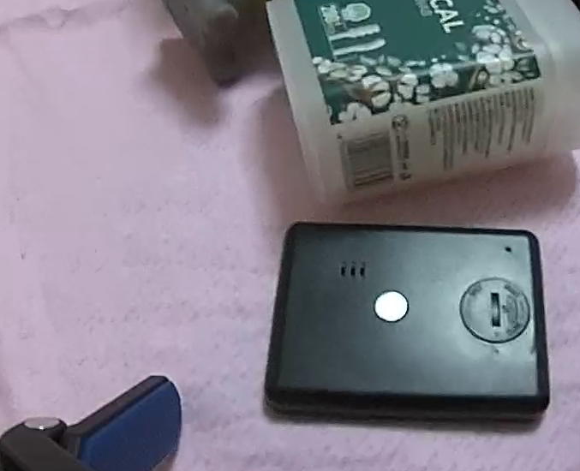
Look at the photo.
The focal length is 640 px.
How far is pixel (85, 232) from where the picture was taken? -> about 7.3 inches
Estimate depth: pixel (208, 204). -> about 7.3 inches
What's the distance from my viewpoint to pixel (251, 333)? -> about 6.4 inches
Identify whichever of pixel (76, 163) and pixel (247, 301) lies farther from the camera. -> pixel (76, 163)
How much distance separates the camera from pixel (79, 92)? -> about 8.6 inches
